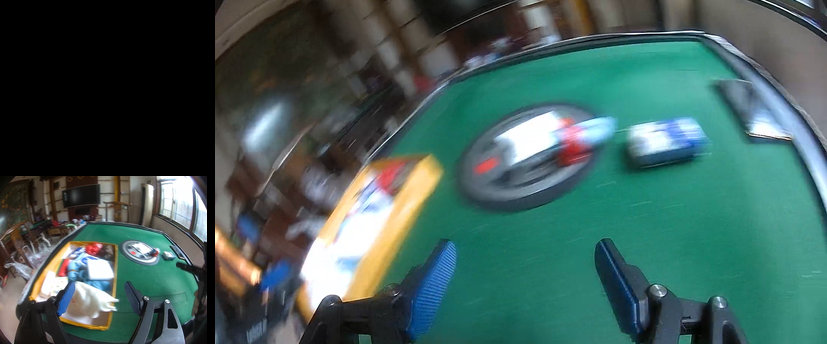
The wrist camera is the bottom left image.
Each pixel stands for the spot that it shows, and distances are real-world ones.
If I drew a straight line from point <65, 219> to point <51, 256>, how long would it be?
274cm

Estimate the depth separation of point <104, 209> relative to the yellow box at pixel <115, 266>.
184cm

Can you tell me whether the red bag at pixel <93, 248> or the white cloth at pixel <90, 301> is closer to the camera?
The white cloth

